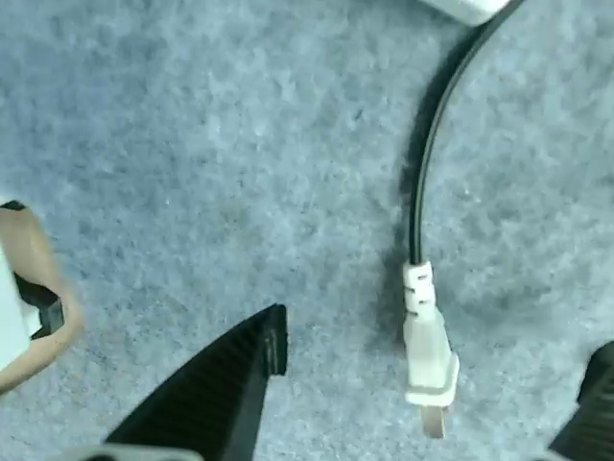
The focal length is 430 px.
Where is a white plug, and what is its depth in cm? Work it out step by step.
Pixel: (434, 365)
Edge pixels: (407, 350), (450, 349)
Size in pixels = √((450 − 407)² + (350 − 349)²) = 43 px
Actual size ≈ 1.4 cm
Distance from the camera = focal length × actual size / size in pixels = 430 × 1.4 / 43 = 14.0 cm
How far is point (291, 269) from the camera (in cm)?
14.2
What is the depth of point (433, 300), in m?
0.131
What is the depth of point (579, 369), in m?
0.140
